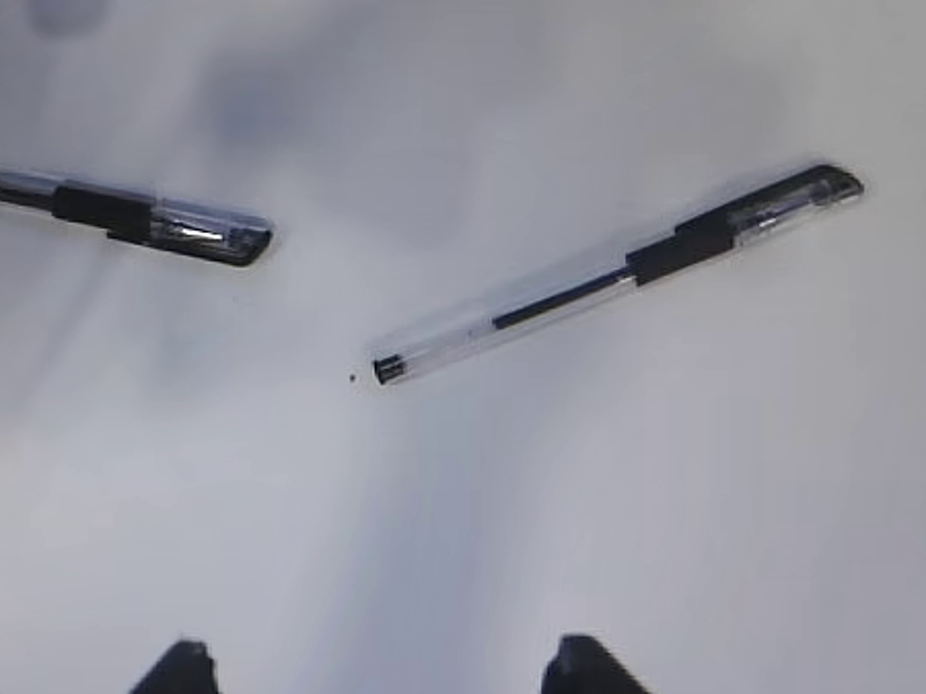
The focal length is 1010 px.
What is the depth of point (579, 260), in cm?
30.9
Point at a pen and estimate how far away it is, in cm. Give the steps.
Pixel: (776, 206)
Edges: (378, 376), (852, 175)
Size in pixels = √((852 − 378)² + (376 − 175)²) = 515 px
True size ≈ 15.0 cm
Depth = focal length × true size ÷ size in pixels = 1010 × 15.0 ÷ 515 = 29.4 cm
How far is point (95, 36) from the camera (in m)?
0.316
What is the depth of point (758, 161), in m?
0.302
